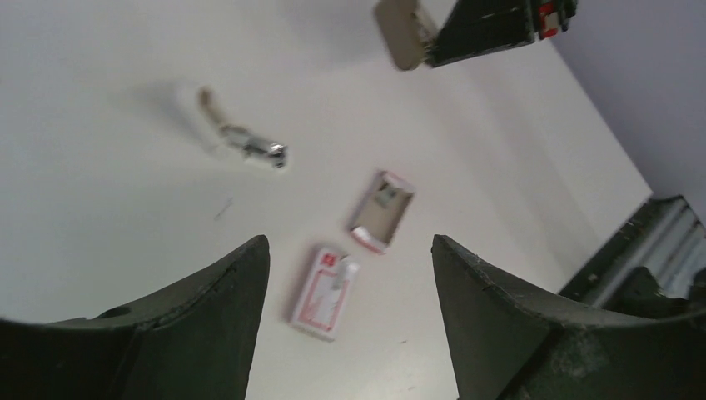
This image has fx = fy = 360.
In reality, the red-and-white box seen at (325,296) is 36 mm wide.
